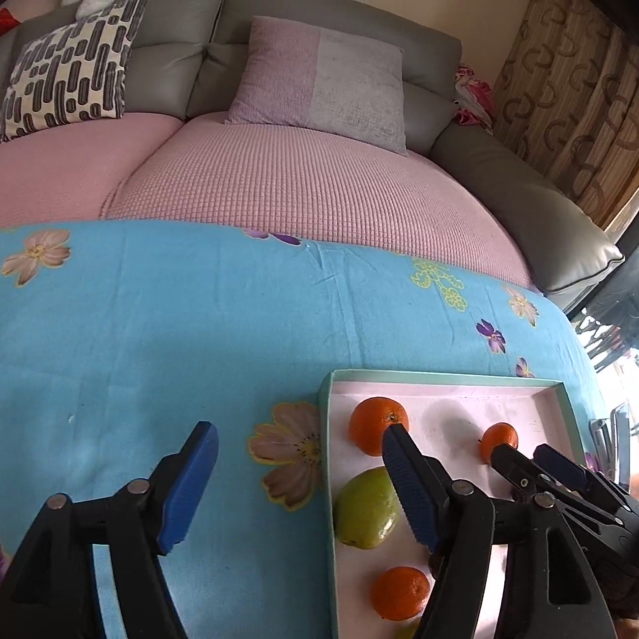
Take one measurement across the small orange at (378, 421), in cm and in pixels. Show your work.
Actual size ~ 3.7 cm
Edge pixels: (355, 442), (399, 403)
Apparent size = sqrt((399 - 355)**2 + (442 - 403)**2) = 59 px
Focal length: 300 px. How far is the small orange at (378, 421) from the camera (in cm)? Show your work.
Distance = focal length * actual size / apparent size = 300 * 3.7 / 59 = 18.8 cm
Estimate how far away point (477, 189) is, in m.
0.570
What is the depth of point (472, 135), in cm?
61.9
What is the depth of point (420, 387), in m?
0.211
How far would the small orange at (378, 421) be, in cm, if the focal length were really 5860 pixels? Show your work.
Distance = focal length * actual size / apparent size = 5860 * 3.7 / 59 = 367.5 cm
